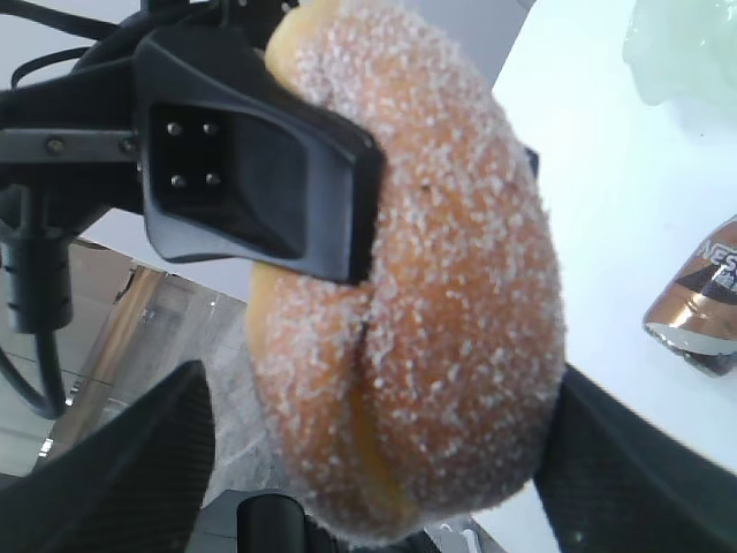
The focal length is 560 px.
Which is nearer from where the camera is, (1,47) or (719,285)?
(719,285)

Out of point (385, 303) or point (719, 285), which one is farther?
point (719, 285)

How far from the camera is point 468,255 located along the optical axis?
0.09 m

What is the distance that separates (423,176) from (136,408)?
0.06m

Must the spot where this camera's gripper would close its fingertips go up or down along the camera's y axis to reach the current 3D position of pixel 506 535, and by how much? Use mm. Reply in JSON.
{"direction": "down", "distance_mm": 208}

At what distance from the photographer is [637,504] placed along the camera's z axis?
0.245 ft

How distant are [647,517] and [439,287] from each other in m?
0.04

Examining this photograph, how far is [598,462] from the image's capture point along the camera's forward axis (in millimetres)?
87

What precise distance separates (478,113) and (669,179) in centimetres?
45.0

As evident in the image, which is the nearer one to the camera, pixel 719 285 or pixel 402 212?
pixel 402 212

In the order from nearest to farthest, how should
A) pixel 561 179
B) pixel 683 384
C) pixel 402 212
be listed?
pixel 402 212 → pixel 683 384 → pixel 561 179

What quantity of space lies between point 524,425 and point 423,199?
4.4cm

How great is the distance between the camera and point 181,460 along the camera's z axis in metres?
0.10

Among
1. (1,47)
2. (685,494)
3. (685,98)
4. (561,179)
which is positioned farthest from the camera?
(1,47)

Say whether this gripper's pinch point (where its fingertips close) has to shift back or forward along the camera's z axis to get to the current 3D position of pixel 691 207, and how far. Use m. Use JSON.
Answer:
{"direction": "forward", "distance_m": 0.328}

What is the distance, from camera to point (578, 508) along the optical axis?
0.310 feet

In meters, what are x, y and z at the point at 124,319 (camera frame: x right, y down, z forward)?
(-1.815, 0.483, 4.203)

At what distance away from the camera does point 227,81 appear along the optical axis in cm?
10.8

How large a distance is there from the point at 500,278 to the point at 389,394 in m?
0.03

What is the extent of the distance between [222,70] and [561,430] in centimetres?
9.3

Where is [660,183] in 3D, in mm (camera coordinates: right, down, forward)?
(246, -60, 483)

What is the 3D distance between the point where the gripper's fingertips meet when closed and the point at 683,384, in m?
0.36

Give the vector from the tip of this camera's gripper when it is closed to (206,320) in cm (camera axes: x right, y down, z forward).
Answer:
(-121.3, 46.8, 407.9)

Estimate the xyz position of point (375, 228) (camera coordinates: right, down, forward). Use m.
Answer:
(0.001, -0.004, 0.094)

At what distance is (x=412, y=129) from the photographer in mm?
91

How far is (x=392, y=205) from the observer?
92 mm

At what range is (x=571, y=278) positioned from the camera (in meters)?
0.52
